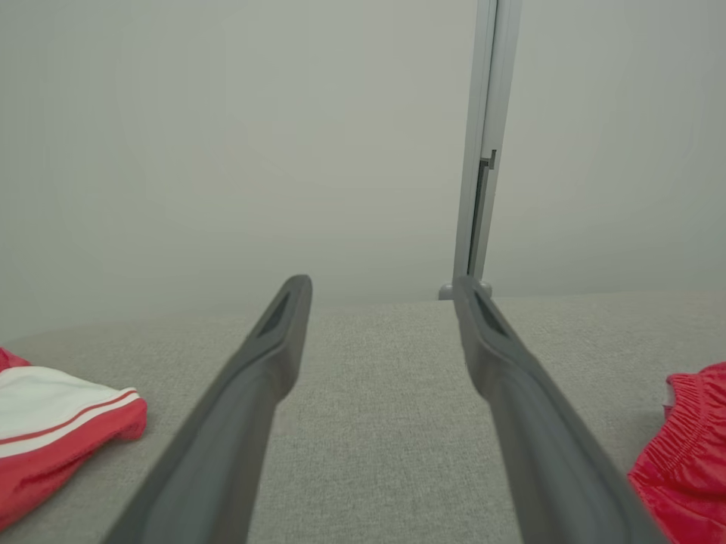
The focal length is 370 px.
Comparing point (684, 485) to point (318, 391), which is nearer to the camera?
point (684, 485)

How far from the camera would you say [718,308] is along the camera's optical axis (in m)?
0.402

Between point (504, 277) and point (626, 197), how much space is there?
0.281 meters

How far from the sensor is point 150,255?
27.00 inches

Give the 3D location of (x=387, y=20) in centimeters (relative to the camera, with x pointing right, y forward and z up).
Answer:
(3.7, 54.3, 38.2)

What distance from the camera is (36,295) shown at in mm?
708

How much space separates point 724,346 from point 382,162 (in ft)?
1.687

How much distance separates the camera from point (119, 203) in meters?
0.644

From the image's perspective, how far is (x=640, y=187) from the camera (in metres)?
0.663

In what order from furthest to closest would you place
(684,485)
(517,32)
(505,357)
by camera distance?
(517,32) → (684,485) → (505,357)

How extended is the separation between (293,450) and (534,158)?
0.616 meters

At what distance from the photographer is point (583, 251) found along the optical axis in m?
0.719

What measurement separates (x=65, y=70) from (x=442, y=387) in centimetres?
69.3

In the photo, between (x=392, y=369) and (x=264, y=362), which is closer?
(x=264, y=362)

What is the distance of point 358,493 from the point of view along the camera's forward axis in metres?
0.219

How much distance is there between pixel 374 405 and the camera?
11.04 inches

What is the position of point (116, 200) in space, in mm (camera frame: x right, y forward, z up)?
(-412, 642, 120)

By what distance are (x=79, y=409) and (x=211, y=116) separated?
0.474 m

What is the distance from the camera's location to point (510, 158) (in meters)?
0.637

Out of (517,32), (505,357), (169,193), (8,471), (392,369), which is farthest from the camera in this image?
(169,193)

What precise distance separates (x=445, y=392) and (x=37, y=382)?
0.309 meters

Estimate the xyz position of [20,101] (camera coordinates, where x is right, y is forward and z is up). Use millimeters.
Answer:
(-522, 570, 260)

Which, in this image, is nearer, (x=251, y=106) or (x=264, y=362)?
(x=264, y=362)
